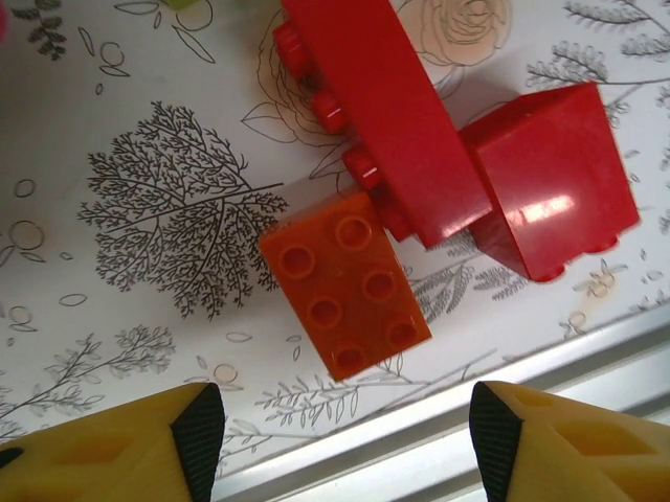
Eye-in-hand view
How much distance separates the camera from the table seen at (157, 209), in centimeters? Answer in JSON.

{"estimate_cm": 12.0}

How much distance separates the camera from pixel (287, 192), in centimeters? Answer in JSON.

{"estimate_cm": 12.2}

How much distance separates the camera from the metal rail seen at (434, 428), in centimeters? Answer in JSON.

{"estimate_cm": 15.0}

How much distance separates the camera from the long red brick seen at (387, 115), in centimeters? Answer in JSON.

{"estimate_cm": 8.8}

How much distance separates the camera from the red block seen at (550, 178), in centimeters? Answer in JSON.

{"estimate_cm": 9.6}

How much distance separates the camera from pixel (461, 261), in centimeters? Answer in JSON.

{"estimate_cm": 13.3}

